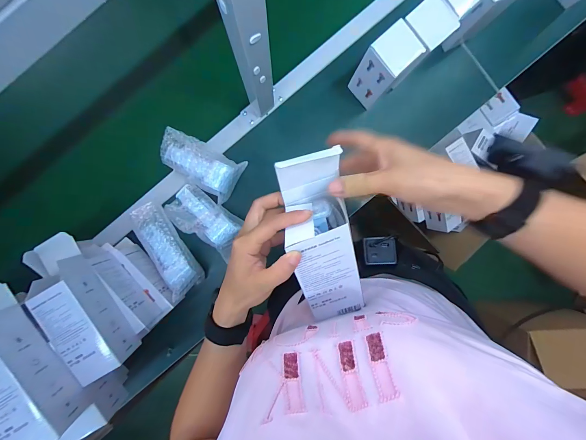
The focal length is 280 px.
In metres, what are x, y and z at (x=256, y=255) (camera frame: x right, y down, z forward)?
(-0.041, 0.040, 0.318)

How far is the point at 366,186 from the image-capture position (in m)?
0.271

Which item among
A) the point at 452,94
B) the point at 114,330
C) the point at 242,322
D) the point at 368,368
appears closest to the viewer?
the point at 368,368

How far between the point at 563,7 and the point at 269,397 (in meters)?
0.972

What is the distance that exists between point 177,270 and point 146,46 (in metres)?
0.563

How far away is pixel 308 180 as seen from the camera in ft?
1.047

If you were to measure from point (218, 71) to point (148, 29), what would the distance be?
27.9cm

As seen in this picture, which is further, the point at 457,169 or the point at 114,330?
the point at 114,330

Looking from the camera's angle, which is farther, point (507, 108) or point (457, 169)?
point (507, 108)

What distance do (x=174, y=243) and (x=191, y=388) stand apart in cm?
31.0

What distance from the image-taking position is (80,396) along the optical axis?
0.425 meters

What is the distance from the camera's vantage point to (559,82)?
111.5cm

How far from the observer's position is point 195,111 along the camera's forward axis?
36.33 inches

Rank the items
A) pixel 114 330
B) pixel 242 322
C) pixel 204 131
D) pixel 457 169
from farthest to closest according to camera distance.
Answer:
1. pixel 204 131
2. pixel 114 330
3. pixel 242 322
4. pixel 457 169

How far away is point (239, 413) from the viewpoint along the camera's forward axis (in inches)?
9.25

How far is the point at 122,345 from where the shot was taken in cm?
46.6

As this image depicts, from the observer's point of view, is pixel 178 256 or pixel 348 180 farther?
pixel 178 256

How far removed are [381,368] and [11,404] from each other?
470mm

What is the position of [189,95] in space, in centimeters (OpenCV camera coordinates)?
(-32.2, -38.8, 88.6)

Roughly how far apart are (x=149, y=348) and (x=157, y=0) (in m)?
0.831

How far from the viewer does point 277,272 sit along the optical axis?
0.296m

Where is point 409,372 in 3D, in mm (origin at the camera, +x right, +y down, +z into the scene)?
(85, 111, 207)

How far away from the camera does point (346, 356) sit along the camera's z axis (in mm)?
237
